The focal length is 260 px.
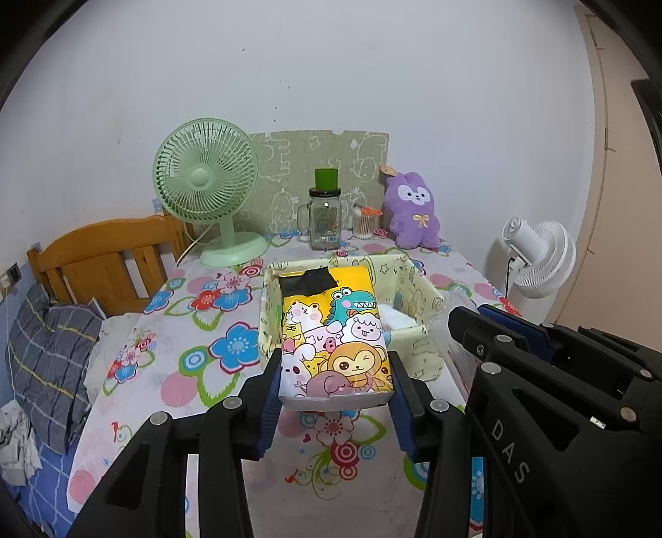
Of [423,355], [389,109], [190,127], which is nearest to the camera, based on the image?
[423,355]

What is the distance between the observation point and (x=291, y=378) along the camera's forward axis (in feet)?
0.324

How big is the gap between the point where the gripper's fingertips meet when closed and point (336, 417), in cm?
15.6

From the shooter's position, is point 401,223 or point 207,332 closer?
point 207,332

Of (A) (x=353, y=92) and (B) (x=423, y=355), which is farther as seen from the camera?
(A) (x=353, y=92)

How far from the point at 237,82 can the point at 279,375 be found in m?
0.701

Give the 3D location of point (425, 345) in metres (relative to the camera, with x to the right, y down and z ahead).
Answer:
(0.091, 0.056, 0.238)

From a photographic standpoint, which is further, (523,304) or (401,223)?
(523,304)

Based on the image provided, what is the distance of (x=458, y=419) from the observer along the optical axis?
63mm

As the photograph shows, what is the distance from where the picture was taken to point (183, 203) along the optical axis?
1.333ft

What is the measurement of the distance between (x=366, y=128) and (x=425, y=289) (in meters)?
0.510

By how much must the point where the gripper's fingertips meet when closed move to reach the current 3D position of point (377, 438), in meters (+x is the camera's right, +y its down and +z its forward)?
(0.045, 0.118, 0.095)

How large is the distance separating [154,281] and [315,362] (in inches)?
32.08

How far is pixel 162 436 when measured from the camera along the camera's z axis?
0.177ft

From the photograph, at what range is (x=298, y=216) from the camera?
0.687 metres

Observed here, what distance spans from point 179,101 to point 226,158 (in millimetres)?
351

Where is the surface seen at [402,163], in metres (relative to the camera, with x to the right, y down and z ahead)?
(0.194, -0.353, 0.637)

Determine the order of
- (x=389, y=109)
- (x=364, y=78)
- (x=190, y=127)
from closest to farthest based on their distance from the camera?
1. (x=190, y=127)
2. (x=364, y=78)
3. (x=389, y=109)

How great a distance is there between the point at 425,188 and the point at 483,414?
2.216 ft

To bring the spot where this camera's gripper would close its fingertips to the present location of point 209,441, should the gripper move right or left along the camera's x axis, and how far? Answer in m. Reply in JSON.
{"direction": "left", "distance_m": 0.035}

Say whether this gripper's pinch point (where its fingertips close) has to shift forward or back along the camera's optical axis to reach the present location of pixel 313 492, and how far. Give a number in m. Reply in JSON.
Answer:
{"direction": "forward", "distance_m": 0.047}

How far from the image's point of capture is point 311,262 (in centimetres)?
33.3

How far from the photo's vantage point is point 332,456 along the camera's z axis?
21.0 cm

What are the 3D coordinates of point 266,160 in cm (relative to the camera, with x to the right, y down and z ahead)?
(-17.7, -33.7, 59.0)

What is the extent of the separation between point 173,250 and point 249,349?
50.3 centimetres

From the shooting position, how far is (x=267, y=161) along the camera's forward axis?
1.946ft

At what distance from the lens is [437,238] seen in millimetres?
611
